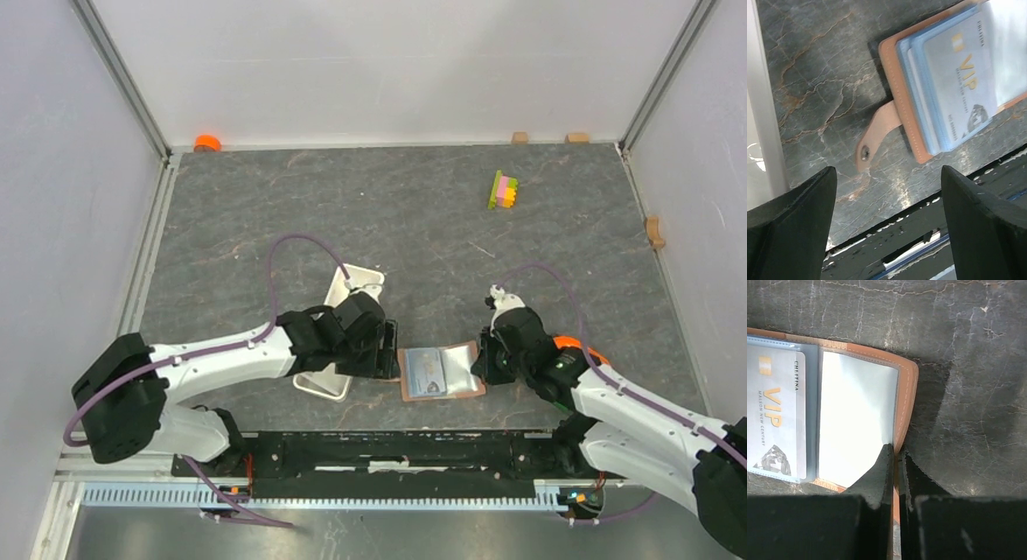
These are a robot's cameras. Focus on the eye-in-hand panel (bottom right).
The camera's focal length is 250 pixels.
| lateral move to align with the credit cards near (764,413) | left: 9 centimetres |
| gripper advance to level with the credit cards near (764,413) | 3 centimetres |
